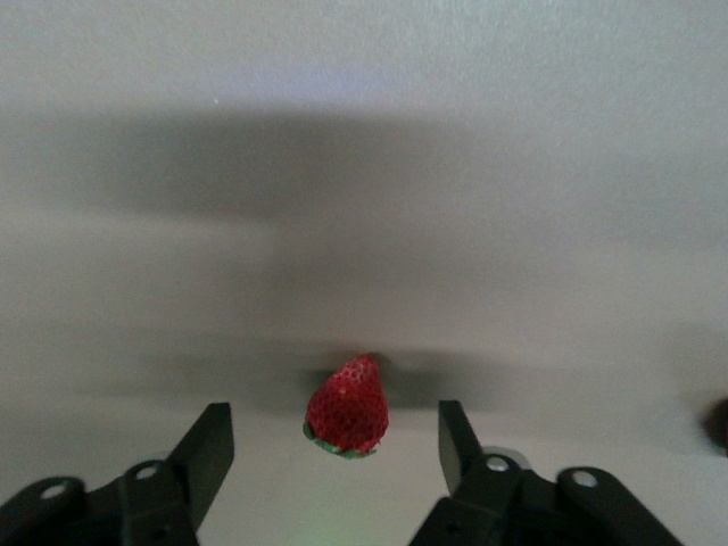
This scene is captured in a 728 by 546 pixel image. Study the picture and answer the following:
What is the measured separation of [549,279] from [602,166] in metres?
0.040

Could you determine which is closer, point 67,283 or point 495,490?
point 495,490

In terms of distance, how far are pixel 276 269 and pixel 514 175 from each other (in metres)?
0.085

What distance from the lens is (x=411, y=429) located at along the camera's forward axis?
18.2cm

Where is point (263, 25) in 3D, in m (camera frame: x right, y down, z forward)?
(-0.029, -0.071, 0.124)

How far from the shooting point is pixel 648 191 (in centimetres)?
13.9

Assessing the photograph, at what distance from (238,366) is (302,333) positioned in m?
0.030

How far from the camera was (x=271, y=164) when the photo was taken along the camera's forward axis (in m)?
0.140

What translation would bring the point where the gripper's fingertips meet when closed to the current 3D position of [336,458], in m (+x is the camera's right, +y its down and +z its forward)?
(-0.003, 0.020, 0.026)

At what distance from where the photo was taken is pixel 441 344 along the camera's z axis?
0.539ft

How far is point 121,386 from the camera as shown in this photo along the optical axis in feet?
0.585

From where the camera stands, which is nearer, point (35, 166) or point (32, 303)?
point (35, 166)

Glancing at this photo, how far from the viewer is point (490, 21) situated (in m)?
0.121

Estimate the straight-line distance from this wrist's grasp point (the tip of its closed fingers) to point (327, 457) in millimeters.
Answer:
33

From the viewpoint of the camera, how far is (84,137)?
138 millimetres

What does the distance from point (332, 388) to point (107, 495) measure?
73 mm

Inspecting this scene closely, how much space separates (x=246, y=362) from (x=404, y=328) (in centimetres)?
6.3

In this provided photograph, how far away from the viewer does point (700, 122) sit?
0.130 meters

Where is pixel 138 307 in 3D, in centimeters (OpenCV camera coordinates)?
(-8.5, 1.2, 16.3)

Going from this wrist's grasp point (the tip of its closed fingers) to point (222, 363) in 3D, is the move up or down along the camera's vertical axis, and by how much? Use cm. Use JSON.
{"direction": "up", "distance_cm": 2.5}

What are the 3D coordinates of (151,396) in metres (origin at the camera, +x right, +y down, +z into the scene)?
(-0.088, 0.050, 0.180)

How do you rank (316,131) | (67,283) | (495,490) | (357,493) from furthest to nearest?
(357,493), (67,283), (316,131), (495,490)

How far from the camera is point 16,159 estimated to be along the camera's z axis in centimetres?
14.2

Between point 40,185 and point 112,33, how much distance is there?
2.24 inches

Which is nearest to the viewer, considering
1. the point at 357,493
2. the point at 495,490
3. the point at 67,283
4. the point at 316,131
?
the point at 495,490

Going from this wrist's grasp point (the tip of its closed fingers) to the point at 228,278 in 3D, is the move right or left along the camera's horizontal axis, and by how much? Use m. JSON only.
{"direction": "left", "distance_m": 0.039}
